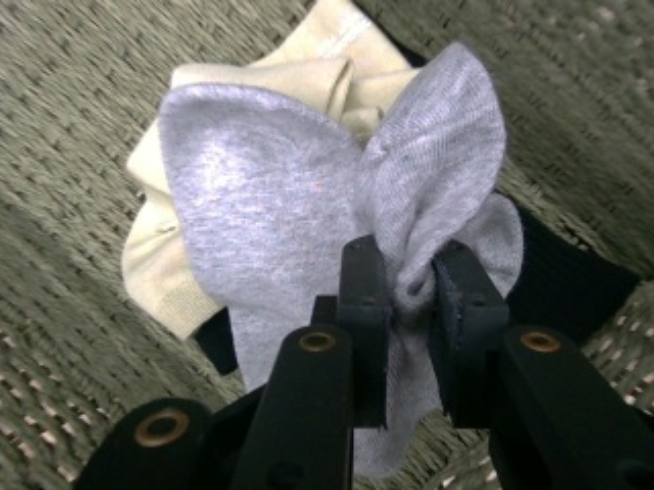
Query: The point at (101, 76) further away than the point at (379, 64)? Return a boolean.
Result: True
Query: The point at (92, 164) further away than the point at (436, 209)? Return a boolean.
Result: True
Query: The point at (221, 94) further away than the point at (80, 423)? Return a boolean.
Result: False
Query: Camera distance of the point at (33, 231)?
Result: 21.8 cm
